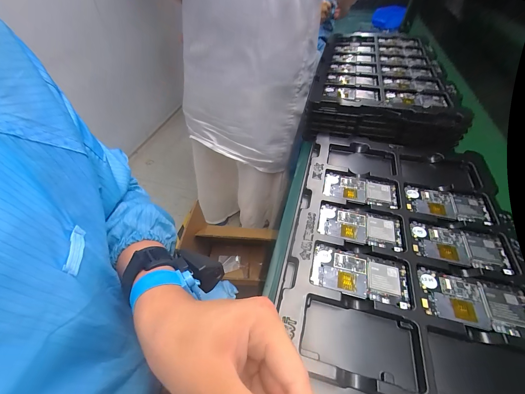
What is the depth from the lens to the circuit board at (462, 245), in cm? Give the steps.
Edge pixels: (412, 237), (507, 256)
Actual size across the line of sight ≈ 14.7 cm
Apparent size = sqrt((507 - 412)^2 + (256 - 237)^2) = 97 px
Focal length ≈ 240 px
Distance = focal length * actual size / apparent size = 240 * 14.7 / 97 = 36.4 cm
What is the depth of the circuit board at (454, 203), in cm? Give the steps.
Edge pixels: (406, 200), (489, 213)
Actual size across the line of sight ≈ 14.5 cm
Apparent size = sqrt((489 - 406)^2 + (213 - 200)^2) = 84 px
Distance = focal length * actual size / apparent size = 240 * 14.5 / 84 = 41.4 cm
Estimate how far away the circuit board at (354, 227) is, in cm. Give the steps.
Edge pixels: (318, 219), (401, 237)
Actual size across the line of sight ≈ 13.8 cm
Apparent size = sqrt((401 - 318)^2 + (237 - 219)^2) = 85 px
Distance = focal length * actual size / apparent size = 240 * 13.8 / 85 = 39.0 cm
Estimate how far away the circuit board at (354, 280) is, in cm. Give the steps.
Edge pixels: (312, 263), (408, 287)
Actual size across the line of sight ≈ 13.8 cm
Apparent size = sqrt((408 - 312)^2 + (287 - 263)^2) = 99 px
Distance = focal length * actual size / apparent size = 240 * 13.8 / 99 = 33.5 cm
